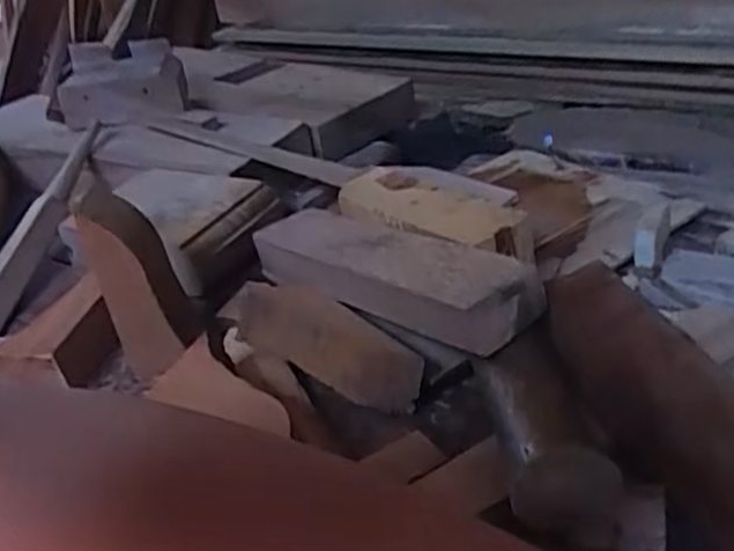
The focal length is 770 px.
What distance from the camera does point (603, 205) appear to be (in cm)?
46.4

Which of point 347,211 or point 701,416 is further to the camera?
point 347,211

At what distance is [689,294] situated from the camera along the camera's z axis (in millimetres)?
382

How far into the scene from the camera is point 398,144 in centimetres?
66.8

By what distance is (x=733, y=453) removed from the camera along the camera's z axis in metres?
0.245

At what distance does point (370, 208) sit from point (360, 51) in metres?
0.865

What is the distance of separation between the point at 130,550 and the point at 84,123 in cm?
51.1

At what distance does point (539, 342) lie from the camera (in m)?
0.316

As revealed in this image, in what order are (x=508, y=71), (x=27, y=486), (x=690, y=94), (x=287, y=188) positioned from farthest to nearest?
(x=508, y=71) → (x=690, y=94) → (x=287, y=188) → (x=27, y=486)

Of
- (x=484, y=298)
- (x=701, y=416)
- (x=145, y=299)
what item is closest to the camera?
(x=701, y=416)

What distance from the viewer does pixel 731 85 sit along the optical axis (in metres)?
0.983

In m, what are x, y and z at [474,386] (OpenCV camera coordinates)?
(0.050, 0.051, 0.359)

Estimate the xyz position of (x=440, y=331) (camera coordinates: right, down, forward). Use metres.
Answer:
(0.030, 0.023, 0.313)

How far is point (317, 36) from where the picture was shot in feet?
3.945

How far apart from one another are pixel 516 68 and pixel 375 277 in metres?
0.837

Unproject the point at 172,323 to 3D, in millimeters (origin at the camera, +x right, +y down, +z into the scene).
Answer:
(-94, 23, 378)

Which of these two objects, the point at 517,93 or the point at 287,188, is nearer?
the point at 287,188

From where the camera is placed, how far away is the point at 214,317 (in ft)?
1.353

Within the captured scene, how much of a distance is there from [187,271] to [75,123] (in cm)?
27.3

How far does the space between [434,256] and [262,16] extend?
1081mm

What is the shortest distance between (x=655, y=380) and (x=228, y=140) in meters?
0.364

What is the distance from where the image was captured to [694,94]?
39.12 inches

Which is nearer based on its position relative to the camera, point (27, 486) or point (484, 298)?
point (27, 486)
